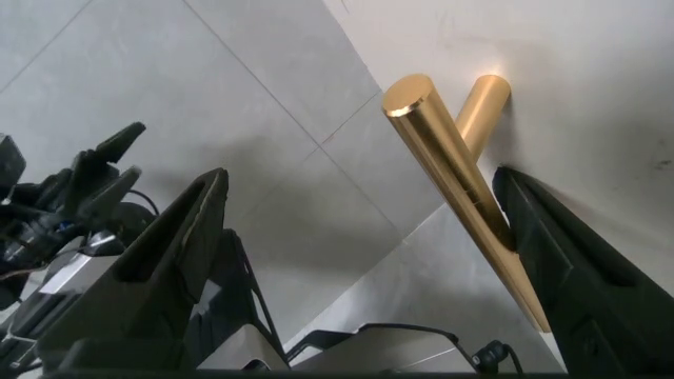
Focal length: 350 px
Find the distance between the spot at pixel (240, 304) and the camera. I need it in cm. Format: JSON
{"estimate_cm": 61.5}
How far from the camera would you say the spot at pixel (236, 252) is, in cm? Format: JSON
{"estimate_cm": 70.4}
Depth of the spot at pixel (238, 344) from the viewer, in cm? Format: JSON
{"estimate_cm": 52.8}
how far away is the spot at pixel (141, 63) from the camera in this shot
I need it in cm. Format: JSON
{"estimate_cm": 62.5}
